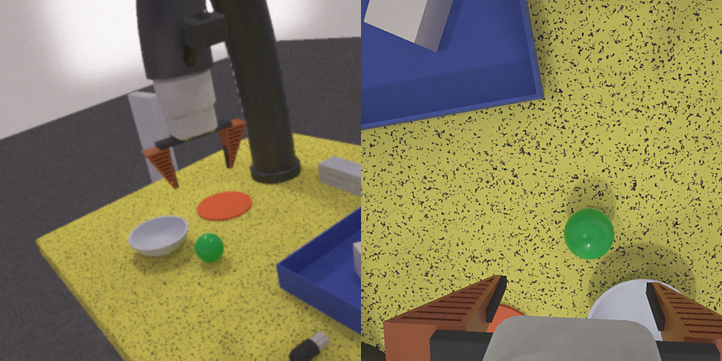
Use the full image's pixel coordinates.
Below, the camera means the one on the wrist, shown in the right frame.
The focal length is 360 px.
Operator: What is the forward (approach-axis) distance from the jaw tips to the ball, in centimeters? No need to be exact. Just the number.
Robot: 9
